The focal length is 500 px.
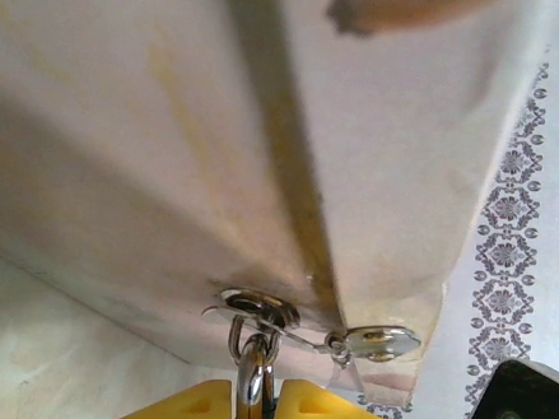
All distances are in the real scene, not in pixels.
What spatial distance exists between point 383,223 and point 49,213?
0.053 metres

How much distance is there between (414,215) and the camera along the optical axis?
66 mm

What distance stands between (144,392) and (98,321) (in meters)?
0.042

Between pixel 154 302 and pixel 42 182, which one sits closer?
pixel 42 182

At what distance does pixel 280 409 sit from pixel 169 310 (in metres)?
0.054

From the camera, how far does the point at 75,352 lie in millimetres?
126

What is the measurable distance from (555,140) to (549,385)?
1.863 ft

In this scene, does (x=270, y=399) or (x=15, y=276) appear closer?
(x=270, y=399)

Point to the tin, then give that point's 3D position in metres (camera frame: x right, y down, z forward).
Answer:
[103,107], at (-0.020, -0.011, 0.055)

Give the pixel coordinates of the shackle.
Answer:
(255, 361)

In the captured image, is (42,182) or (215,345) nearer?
(42,182)

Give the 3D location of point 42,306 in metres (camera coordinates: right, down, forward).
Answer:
(-0.055, 0.022, 0.112)

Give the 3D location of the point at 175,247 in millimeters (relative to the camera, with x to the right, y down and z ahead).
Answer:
(-18, 7, 85)

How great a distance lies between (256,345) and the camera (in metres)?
0.087

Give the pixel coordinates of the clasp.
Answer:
(259, 305)

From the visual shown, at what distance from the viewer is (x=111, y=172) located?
6.7 cm

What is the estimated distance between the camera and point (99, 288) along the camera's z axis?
0.373 ft

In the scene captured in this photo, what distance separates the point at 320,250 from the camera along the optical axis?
75mm

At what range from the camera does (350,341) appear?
4.21 inches

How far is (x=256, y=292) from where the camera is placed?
0.309 ft
